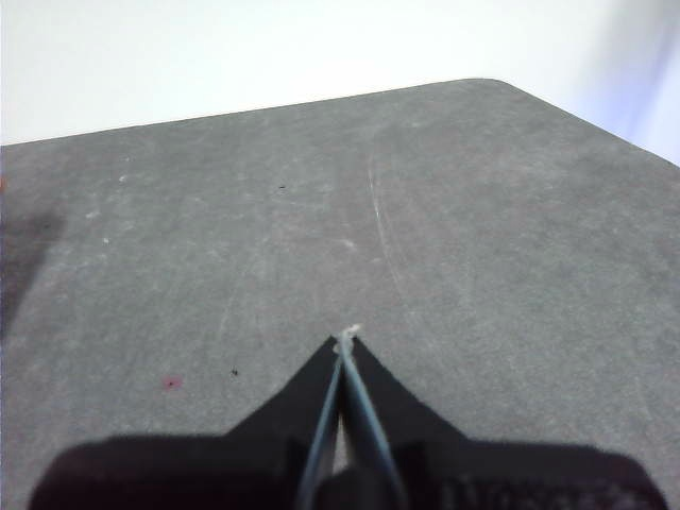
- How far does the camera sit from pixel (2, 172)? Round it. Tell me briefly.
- Pixel (2, 172) has a depth from the camera of 57 centimetres.
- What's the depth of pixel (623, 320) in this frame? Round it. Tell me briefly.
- Pixel (623, 320) sits 30 centimetres from the camera.
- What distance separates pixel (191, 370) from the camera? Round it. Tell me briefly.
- The estimated depth of pixel (191, 370) from the camera is 29 centimetres.
